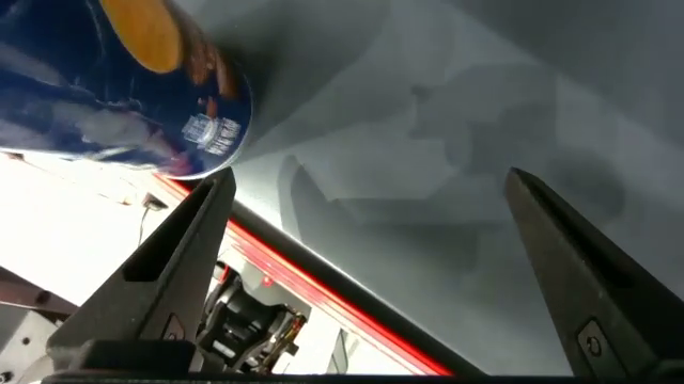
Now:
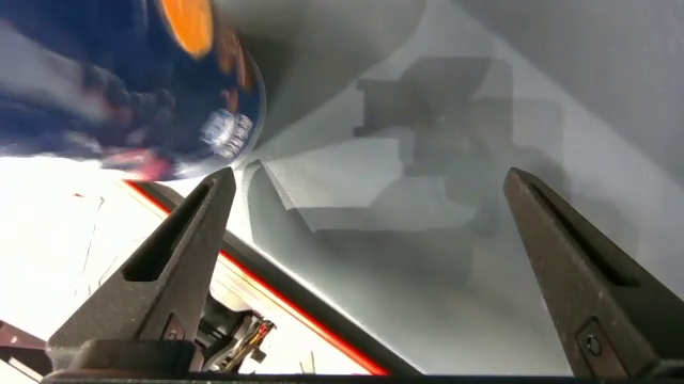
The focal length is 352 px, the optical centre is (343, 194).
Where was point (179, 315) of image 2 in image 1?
on the gripper
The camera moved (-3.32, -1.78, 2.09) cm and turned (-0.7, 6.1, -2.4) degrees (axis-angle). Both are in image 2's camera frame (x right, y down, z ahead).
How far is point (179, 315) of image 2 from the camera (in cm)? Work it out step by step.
Same point in image 1: it moves with the camera, so can't triangulate
Depth by eye ≈ 8.4 cm
